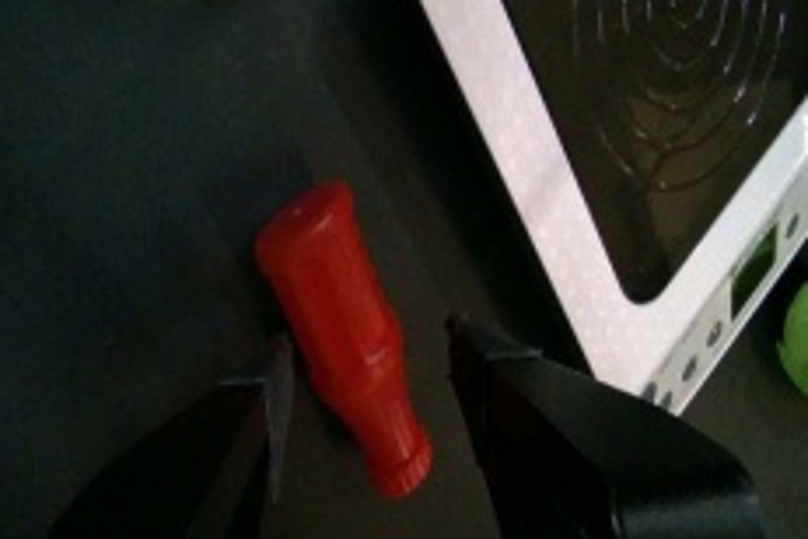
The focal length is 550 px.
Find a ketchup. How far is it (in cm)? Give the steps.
Position in the image: (351, 337)
Edges: (306, 361), (401, 325)
Apparent size = sqrt((401 - 306)^2 + (361 - 325)^2) = 102 px
True size ≈ 2.6 cm
Distance from the camera = focal length * true size / apparent size = 550 * 2.6 / 102 = 14.0 cm
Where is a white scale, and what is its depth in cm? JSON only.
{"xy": [631, 64], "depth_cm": 15.6}
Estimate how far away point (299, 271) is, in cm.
13.8
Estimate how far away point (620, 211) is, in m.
0.16
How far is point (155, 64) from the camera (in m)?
0.13
